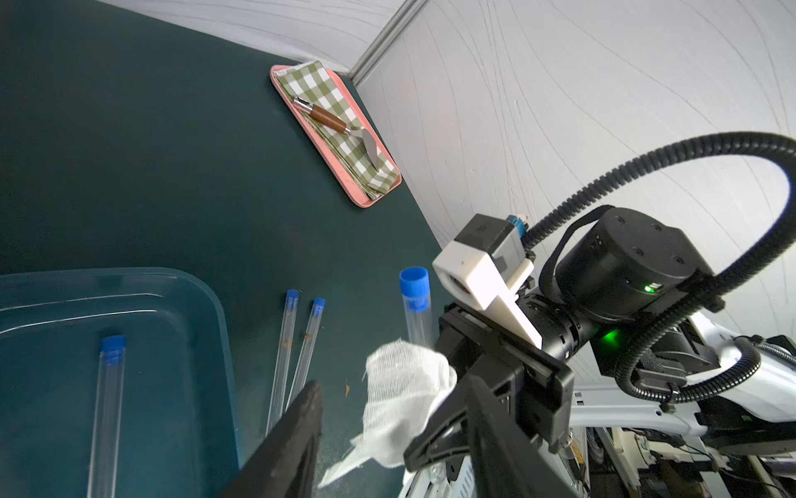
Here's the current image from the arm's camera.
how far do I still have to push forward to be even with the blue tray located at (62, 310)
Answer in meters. ~0.112 m
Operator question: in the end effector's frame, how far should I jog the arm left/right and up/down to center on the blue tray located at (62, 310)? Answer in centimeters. 26.3 cm left and 5.9 cm down
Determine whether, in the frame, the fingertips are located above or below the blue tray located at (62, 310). below
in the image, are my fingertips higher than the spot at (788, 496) yes
